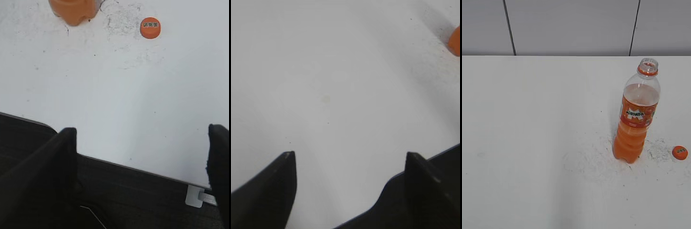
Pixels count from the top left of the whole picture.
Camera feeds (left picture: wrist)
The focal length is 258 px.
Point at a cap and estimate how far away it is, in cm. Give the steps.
Position in the image: (150, 28)
Edges: (140, 28), (160, 28)
Size in the image = 160 - 140 = 20 px
True size: about 2.8 cm
Depth = focal length * true size / size in the image = 258 * 2.8 / 20 = 36.1 cm
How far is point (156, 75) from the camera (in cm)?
33.4
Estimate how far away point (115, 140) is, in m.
0.30
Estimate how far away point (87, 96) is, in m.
0.32
